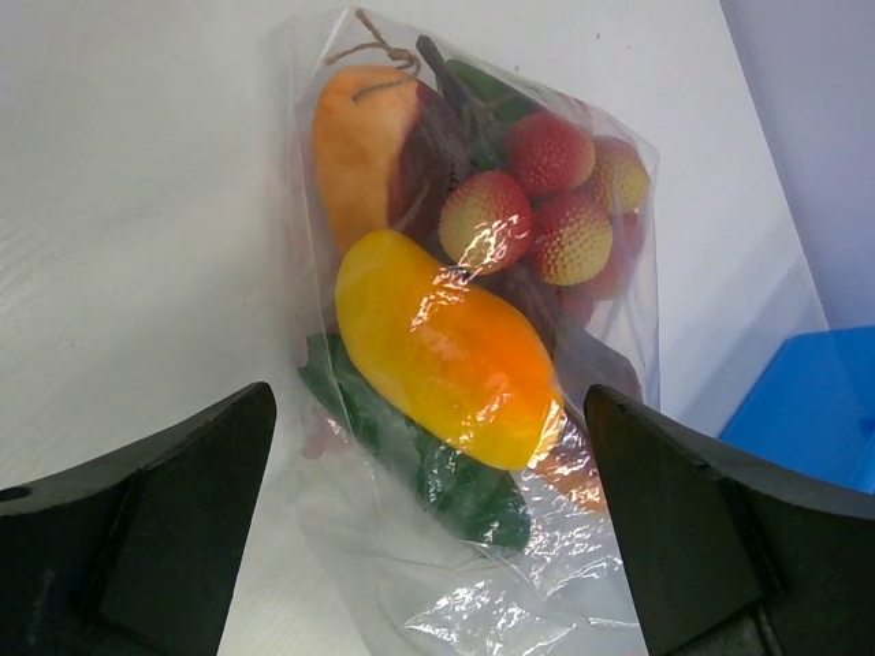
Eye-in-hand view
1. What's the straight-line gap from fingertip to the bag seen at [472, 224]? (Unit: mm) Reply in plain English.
roughly 80 mm
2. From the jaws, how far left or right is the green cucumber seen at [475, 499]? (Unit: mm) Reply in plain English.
It's 18 mm right.
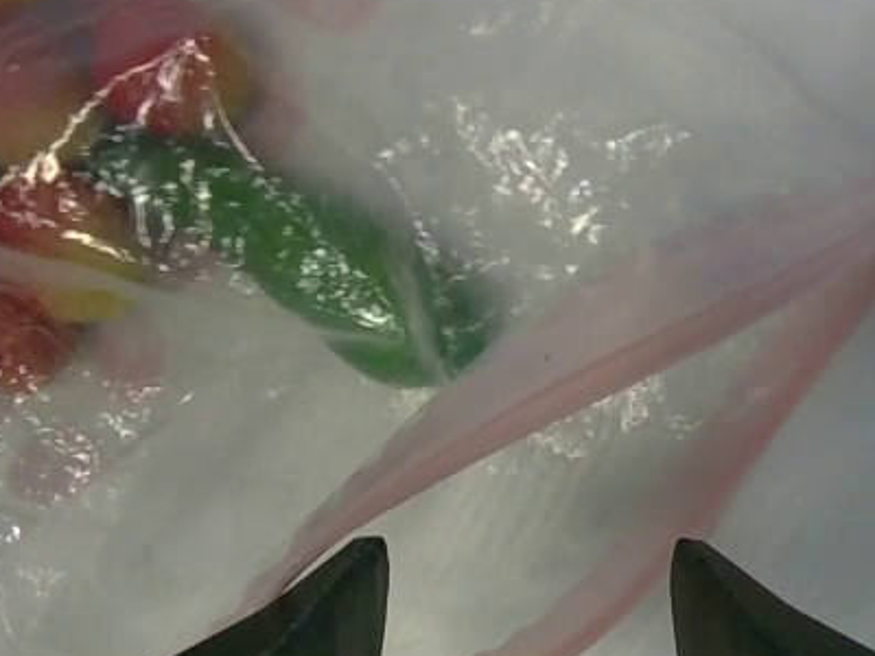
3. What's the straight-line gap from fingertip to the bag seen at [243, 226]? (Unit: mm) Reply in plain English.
roughly 122 mm
